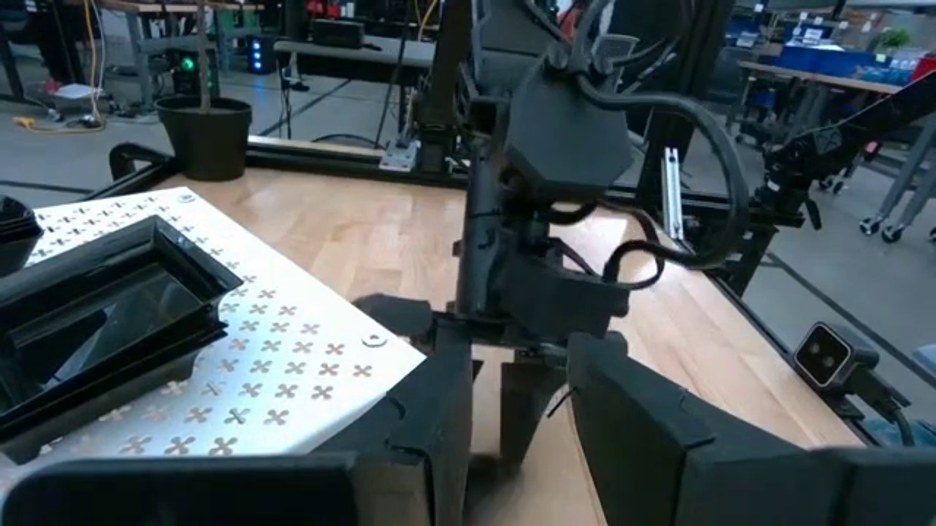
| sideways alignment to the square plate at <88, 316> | Left by 12.7 cm. |
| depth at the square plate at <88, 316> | 14.3 cm. |
